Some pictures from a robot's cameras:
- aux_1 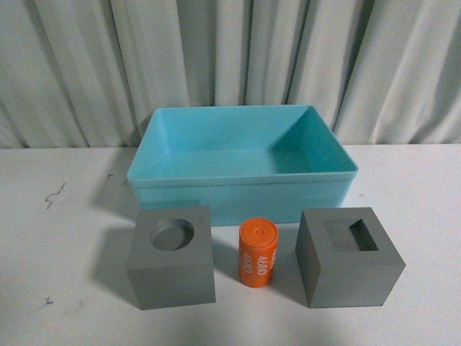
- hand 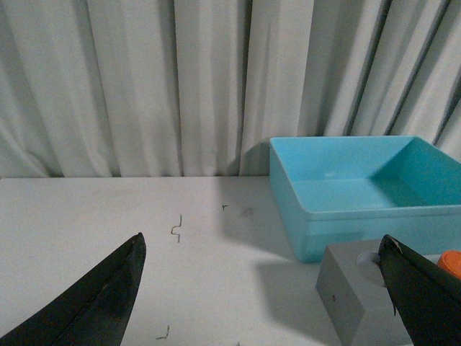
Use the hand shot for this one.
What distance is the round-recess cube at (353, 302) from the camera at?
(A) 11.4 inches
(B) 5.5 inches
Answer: A
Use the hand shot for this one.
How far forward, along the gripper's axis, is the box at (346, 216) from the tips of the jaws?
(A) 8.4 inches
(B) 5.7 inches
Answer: A
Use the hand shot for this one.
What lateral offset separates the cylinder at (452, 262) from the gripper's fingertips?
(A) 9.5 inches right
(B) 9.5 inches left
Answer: A
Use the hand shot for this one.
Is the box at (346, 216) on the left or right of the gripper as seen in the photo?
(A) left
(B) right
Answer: B
